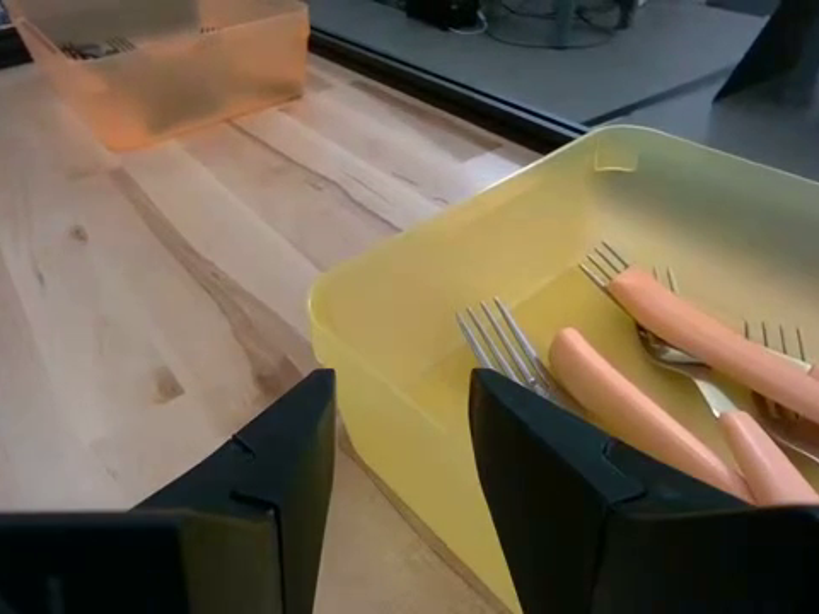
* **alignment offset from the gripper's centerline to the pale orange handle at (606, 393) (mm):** right by 77; down by 45
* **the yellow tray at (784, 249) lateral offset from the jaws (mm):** right by 158
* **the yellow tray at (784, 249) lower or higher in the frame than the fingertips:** higher
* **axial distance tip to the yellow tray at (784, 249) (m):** 0.12
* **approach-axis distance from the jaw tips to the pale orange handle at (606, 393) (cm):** 8
